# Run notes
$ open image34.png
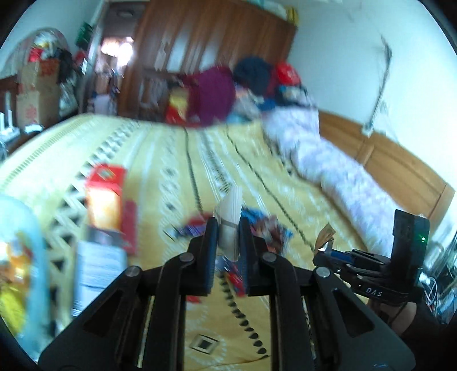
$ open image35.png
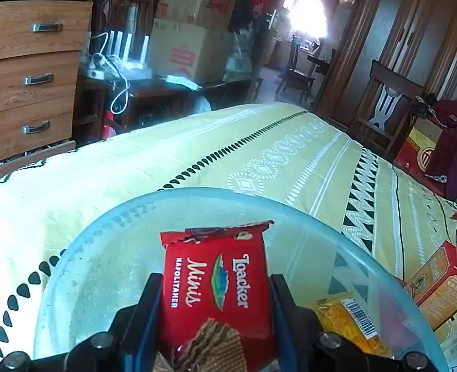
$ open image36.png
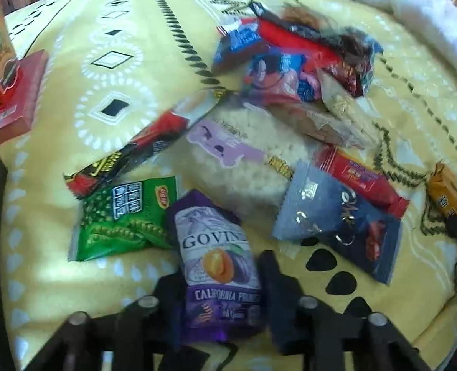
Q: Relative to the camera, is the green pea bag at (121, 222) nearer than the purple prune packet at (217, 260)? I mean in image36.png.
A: No.
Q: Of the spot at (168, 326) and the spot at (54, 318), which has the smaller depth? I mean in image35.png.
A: The spot at (168, 326).
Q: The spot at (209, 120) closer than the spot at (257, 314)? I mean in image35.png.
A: No.
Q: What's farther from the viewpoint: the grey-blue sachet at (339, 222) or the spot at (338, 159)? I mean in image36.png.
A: The spot at (338, 159).
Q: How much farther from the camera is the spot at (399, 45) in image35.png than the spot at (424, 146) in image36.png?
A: 149.8cm.
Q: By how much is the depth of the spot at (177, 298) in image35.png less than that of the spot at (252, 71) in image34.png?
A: 145.9cm.
